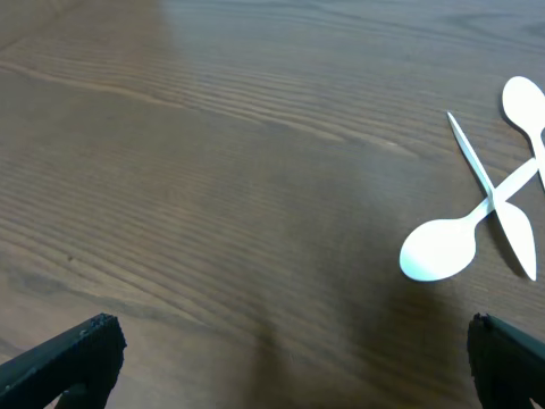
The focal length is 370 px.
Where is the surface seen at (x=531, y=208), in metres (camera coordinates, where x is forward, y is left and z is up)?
(0.249, -0.183, -0.003)

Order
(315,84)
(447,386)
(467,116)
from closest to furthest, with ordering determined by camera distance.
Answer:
(447,386) → (467,116) → (315,84)

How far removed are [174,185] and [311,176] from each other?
0.109 meters

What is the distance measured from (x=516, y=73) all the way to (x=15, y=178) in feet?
1.557

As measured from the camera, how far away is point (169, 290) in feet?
0.783

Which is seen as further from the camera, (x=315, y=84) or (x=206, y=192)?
(x=315, y=84)

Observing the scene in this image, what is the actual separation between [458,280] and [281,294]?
0.110 m

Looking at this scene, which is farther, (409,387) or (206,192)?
(206,192)

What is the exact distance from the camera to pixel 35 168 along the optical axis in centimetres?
32.8

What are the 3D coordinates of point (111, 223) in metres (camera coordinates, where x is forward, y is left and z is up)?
(0.279, 0.119, -0.014)

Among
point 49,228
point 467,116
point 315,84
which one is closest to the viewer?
point 49,228

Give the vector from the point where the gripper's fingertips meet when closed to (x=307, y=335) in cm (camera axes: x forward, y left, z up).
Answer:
(11.5, -1.6, -4.1)

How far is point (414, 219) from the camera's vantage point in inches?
9.95

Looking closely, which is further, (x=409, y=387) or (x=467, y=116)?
(x=467, y=116)

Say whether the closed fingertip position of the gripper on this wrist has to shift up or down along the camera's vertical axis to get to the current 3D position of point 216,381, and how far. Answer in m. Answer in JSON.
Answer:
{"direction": "down", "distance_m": 0.062}

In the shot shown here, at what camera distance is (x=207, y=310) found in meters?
0.227

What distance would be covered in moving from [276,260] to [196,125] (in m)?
0.166

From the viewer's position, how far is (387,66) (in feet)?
1.241

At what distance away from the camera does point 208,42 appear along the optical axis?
1.462ft

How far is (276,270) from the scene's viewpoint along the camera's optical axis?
0.239 meters

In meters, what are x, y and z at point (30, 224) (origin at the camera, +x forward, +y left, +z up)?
(0.287, 0.184, -0.015)

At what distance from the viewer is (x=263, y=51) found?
0.420 meters

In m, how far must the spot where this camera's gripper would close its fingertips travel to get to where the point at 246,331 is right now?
0.129

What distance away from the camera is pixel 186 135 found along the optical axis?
336 millimetres

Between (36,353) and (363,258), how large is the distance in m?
0.196

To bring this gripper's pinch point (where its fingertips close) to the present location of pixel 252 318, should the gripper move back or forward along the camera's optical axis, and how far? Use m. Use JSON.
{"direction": "forward", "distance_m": 0.125}

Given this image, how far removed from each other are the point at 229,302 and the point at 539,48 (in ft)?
1.354
